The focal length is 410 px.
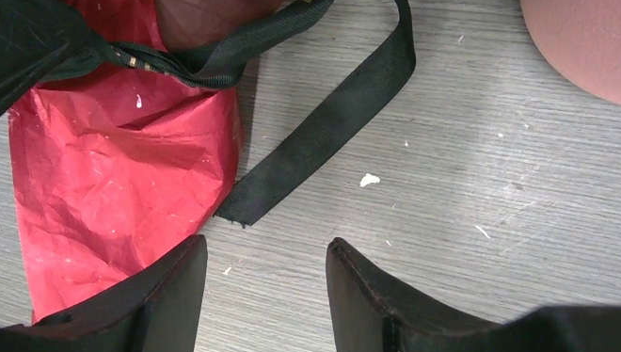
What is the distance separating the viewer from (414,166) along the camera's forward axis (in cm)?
22.1

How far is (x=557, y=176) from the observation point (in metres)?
0.211

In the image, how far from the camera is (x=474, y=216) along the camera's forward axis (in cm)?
22.1

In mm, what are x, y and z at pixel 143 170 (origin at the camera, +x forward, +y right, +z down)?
(211, -89, -3)

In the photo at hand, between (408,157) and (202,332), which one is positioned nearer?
(408,157)

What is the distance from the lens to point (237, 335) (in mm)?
262

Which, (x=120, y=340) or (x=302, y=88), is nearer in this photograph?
(x=120, y=340)

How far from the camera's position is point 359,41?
0.214m

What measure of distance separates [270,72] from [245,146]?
0.144 feet

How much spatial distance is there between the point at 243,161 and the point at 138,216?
6.7 centimetres

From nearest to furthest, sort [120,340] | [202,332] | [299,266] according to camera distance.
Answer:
[120,340] → [299,266] → [202,332]

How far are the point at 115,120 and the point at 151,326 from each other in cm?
14.0

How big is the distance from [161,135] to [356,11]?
115mm

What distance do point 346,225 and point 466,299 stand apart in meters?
0.077

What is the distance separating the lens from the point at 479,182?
21.8cm

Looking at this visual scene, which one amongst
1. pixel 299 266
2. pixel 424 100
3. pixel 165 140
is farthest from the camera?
pixel 299 266

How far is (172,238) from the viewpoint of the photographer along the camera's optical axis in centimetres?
22.6

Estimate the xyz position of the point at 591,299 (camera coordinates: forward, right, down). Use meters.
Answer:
(0.219, 0.144, 0.064)

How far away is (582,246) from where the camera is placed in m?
0.215

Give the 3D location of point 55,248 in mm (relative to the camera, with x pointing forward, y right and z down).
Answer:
(213, -143, 40)

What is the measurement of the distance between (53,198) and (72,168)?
0.068ft

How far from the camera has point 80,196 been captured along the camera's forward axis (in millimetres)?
213

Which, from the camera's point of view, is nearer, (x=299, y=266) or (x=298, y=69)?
(x=298, y=69)
